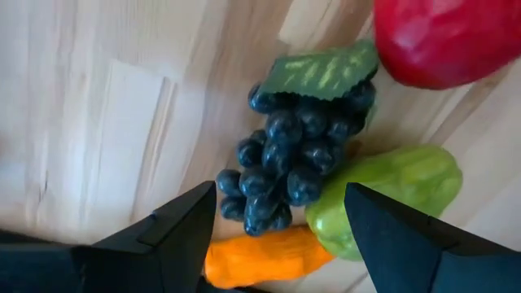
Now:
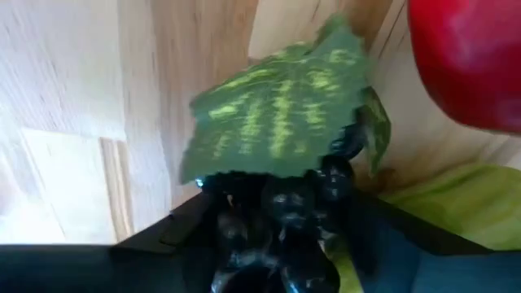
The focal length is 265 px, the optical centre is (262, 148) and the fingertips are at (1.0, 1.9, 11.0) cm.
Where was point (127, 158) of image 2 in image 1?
[176, 98]
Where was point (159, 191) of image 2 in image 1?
[191, 129]
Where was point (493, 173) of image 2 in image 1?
[427, 148]
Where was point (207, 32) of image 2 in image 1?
[256, 17]
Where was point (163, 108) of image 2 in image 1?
[214, 63]
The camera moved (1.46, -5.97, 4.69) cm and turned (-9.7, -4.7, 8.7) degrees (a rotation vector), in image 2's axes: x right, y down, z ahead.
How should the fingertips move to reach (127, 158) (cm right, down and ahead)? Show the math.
Same point in image 1: (176, 98)
Lens distortion: small
Without the rotation = (176, 98) rotated by (9.7, 4.7, -8.7) degrees = (186, 64)
Parallax in y = 64 - 158 = -94 px
Pixels from centre = 64 - 148 = -84 px
Depth = (focal length * move down - pixels from centre * move ahead) / parallax = (265 * (-5.97) - (-84) * 4.69) / (-94) = (-1582.05 - (-393.96)) / (-94) = -1188.09 / (-94) = 12.6 cm
Right of the camera = (x - centre x) * depth / focal length = (127 - 262) * 12.6 / 265 = -6.4 cm
Down from the camera = (y - centre y) * depth / focal length = (158 - 148) * 12.6 / 265 = 0.5 cm
From the fingertips = (right, down, depth) - fingertips = (-6.4, 0.5, 12.6) - (1.0, 1.9, 11.0) = (-7.4, -1.4, 1.6) cm
Between the fingers? no
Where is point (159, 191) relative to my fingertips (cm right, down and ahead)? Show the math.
Same point in image 1: (191, 129)
Lens distortion: small
Without the rotation = (191, 129) rotated by (9.7, 4.7, -8.7) degrees = (207, 93)
Parallax in y = 93 - 191 = -98 px
Pixels from centre = 93 - 148 = -55 px
Depth = (focal length * move down - pixels from centre * move ahead) / parallax = (265 * (-5.97) - (-55) * 4.69) / (-98) = (-1582.05 - (-257.95)) / (-98) = -1324.1 / (-98) = 13.5 cm
Right of the camera = (x - centre x) * depth / focal length = (159 - 262) * 13.5 / 265 = -5.2 cm
Down from the camera = (y - centre y) * depth / focal length = (191 - 148) * 13.5 / 265 = 2.2 cm
From the fingertips = (right, down, depth) - fingertips = (-5.2, 2.2, 13.5) - (1.0, 1.9, 11.0) = (-6.2, 0.3, 2.5) cm
Between the fingers? no
